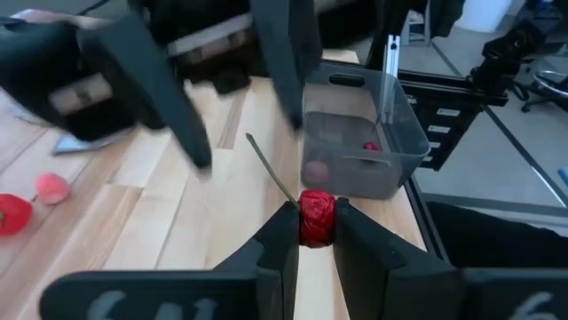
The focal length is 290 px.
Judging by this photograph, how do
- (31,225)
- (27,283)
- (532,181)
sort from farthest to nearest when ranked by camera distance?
(532,181)
(31,225)
(27,283)

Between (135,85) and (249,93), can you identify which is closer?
(135,85)

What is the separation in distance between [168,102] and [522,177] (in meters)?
2.278

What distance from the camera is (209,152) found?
0.114 m

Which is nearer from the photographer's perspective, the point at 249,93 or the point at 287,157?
the point at 287,157

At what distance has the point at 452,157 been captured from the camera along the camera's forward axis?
185.8cm

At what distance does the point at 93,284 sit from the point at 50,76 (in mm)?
136

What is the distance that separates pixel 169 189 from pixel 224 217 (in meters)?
0.077

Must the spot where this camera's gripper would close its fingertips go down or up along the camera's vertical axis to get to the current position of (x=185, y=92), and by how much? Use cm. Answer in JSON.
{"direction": "up", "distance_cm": 5.1}

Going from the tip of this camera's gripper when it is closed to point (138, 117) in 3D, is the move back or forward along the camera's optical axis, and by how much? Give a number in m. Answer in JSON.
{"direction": "forward", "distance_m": 0.031}

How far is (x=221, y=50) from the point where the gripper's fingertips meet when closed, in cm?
9.7

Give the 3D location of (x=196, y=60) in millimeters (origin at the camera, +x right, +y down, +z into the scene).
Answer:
(-47, -53, 149)

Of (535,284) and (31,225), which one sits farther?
(31,225)

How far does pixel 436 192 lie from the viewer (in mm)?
1604

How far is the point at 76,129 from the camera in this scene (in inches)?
5.77

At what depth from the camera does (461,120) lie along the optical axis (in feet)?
1.934

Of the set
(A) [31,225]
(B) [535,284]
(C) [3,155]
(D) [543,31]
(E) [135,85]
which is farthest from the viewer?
(D) [543,31]

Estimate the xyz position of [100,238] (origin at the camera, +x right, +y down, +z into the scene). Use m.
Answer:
(-0.184, 0.074, 0.281)

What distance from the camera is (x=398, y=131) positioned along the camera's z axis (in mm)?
403

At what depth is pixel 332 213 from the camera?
0.103m

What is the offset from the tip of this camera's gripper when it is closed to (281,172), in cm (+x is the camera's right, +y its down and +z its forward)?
(-1.7, -0.6, 26.6)

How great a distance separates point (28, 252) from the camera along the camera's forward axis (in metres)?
0.263

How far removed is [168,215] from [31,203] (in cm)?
14.2

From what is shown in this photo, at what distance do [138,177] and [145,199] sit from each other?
3.8cm

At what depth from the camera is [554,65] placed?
2740 millimetres

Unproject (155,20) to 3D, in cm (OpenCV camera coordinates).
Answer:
(-6.5, -7.0, 14.0)

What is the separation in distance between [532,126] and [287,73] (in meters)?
2.939
